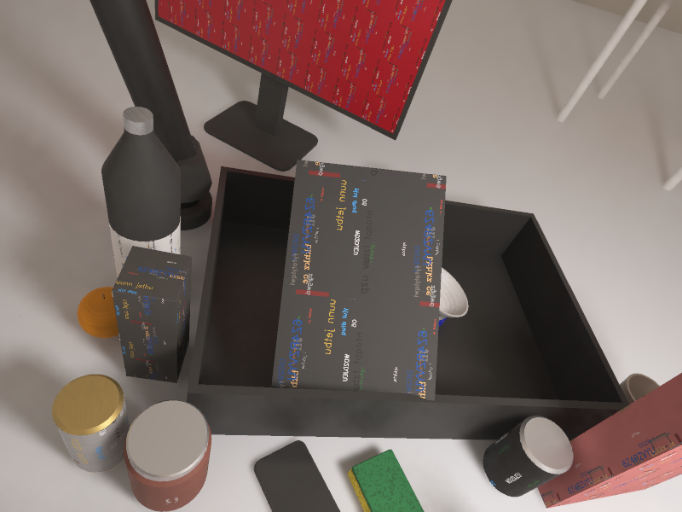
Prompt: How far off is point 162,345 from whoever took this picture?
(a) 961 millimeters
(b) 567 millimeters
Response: (b)

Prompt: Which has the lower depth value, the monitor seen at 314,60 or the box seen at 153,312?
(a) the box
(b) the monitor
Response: (a)

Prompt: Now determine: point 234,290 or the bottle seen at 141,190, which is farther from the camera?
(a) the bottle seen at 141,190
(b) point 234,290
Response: (b)

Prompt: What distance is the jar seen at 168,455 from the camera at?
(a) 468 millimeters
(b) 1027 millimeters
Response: (a)

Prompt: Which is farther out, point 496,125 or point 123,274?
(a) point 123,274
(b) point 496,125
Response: (b)

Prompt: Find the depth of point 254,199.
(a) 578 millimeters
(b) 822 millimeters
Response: (b)

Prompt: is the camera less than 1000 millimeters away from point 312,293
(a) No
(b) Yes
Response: (b)

